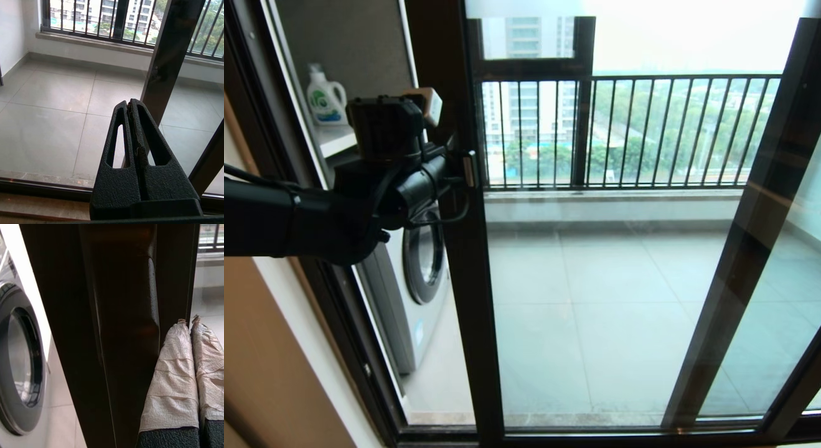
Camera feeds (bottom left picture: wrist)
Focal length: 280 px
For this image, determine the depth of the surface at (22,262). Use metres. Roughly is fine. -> around 1.20 metres
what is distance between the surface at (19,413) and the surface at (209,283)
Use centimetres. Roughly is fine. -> around 155 centimetres
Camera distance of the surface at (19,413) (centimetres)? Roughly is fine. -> around 81 centimetres
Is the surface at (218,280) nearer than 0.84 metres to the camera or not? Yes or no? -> no
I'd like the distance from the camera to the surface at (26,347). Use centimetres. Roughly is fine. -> around 100 centimetres
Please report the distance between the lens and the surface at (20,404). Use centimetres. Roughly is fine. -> around 81 centimetres
